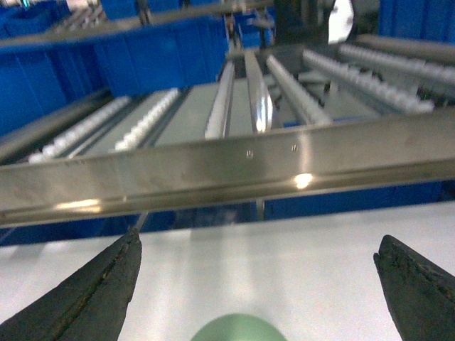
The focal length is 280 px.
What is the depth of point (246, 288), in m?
0.391
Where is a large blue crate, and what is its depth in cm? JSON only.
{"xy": [187, 47], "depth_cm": 79.6}
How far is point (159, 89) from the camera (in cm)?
85.8
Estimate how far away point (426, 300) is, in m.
0.077
